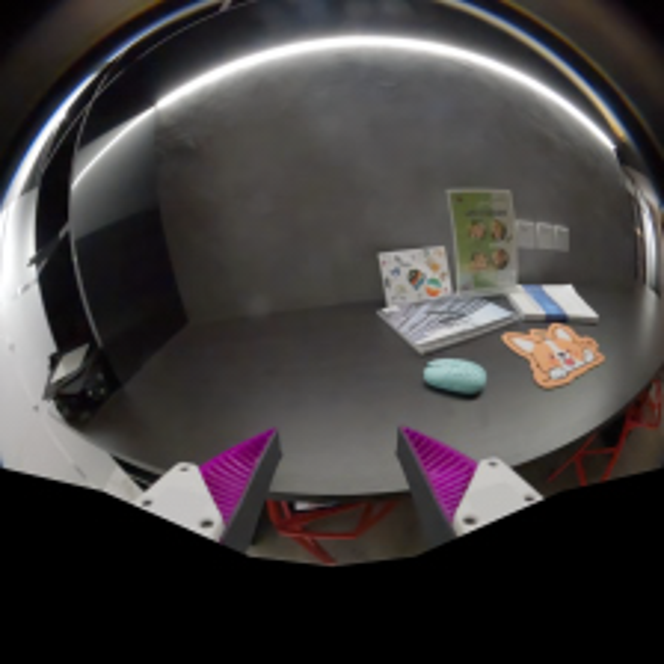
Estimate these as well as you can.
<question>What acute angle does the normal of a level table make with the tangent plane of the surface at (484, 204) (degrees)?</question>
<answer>0</answer>
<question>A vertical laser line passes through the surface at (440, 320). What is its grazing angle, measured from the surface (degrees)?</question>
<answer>89</answer>
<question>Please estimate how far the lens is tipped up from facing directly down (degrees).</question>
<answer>64</answer>
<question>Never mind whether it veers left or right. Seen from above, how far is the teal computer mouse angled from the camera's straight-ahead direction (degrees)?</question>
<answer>54</answer>
